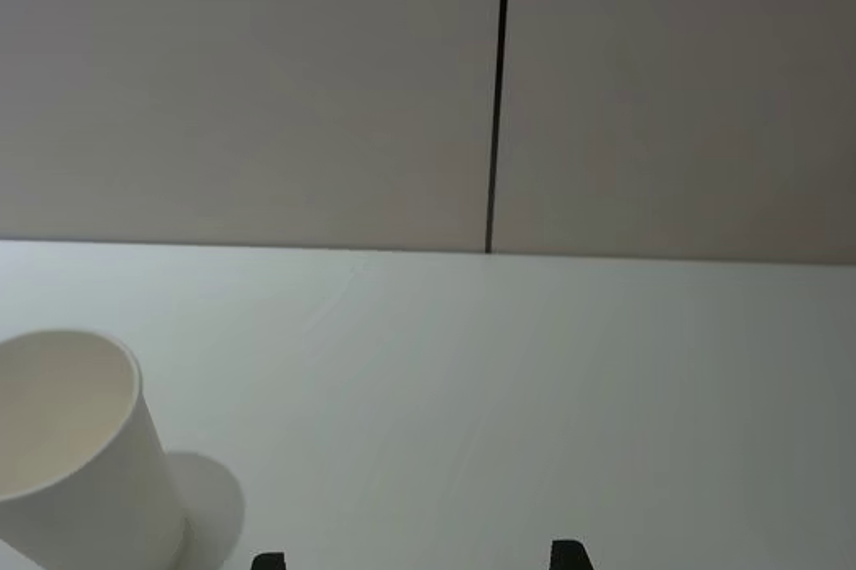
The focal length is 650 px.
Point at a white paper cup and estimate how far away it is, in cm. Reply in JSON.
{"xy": [44, 459], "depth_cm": 29.8}
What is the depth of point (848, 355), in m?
0.411
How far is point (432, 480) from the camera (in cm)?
36.3
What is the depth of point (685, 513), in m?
0.347
